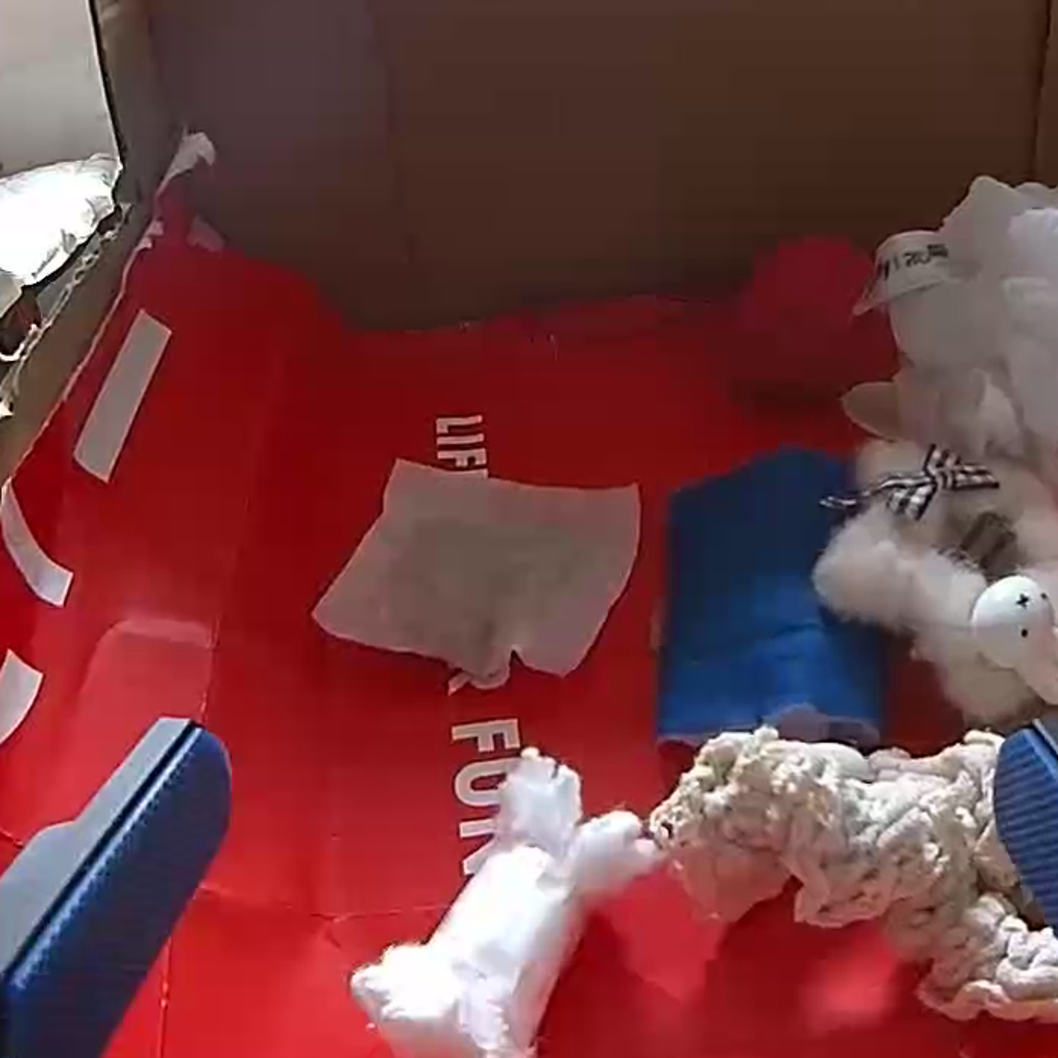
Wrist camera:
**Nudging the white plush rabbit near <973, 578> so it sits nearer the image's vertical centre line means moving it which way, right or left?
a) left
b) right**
a)

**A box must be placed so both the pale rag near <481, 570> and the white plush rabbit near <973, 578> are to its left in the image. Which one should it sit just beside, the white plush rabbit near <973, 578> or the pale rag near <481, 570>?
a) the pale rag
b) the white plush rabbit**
b)

